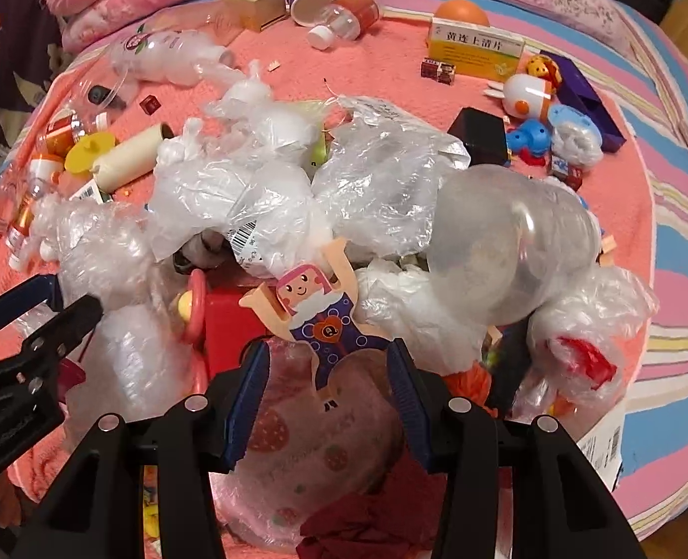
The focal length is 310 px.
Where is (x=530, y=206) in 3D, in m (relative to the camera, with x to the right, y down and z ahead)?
(0.069, -0.026, 0.097)

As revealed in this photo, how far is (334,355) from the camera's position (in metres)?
0.13

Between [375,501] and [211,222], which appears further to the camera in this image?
[211,222]

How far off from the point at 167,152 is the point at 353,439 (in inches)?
10.59

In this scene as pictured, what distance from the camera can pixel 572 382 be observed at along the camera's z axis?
0.13m

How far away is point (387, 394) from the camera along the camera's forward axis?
0.490 feet

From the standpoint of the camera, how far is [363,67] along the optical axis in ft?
1.00

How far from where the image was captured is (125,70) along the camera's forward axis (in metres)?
0.28

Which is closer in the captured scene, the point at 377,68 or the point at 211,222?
the point at 211,222

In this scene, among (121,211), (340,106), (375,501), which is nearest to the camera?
(375,501)

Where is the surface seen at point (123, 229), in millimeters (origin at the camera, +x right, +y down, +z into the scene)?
(-137, -30, 155)

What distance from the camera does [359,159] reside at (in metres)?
0.14

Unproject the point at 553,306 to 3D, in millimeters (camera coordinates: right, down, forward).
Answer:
(116, 16, 142)

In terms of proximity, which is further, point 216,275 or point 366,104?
point 366,104

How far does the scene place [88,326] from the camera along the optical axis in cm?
11.7

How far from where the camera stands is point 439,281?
0.14 meters

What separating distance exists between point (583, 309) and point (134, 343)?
0.26 meters

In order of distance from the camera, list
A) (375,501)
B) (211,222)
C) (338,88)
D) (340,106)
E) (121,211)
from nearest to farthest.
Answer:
1. (375,501)
2. (211,222)
3. (121,211)
4. (340,106)
5. (338,88)

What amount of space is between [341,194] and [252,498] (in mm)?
154

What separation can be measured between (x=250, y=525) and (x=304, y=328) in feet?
0.36

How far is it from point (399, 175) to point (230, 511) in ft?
0.61

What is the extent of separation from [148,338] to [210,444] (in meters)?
0.12

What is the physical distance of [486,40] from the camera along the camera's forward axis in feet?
0.82
